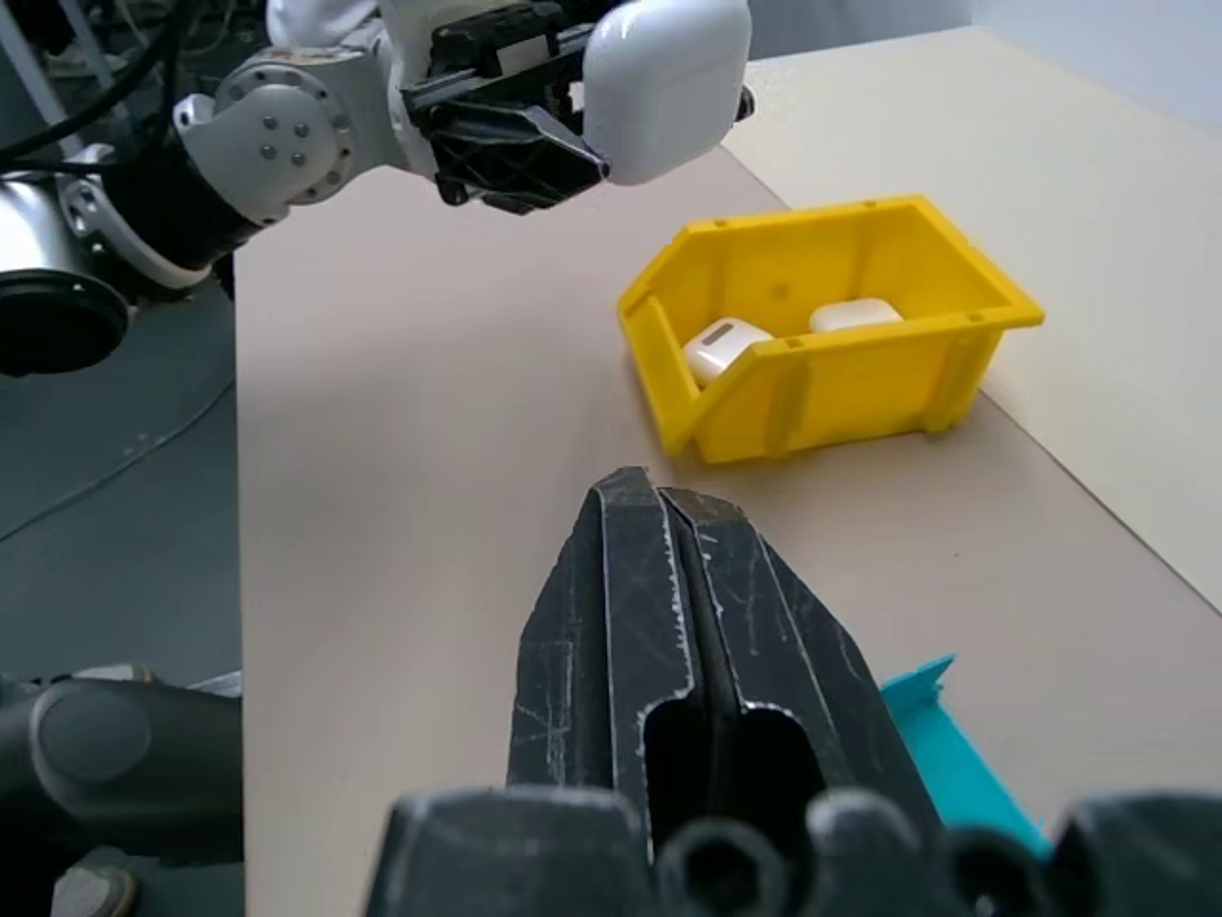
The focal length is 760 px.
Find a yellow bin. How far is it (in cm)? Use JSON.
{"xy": [804, 390], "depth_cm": 35.1}
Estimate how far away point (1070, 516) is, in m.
0.36
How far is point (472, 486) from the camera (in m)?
0.38
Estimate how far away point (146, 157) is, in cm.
29.9
